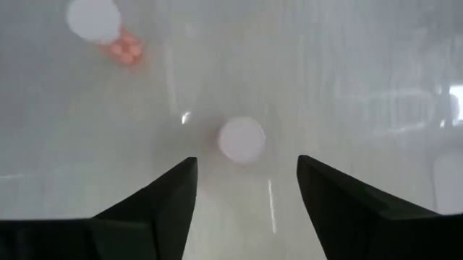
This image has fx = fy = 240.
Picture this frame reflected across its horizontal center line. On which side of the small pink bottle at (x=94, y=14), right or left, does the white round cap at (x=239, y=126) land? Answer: right
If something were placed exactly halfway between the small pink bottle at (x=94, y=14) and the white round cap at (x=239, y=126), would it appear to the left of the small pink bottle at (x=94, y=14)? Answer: no
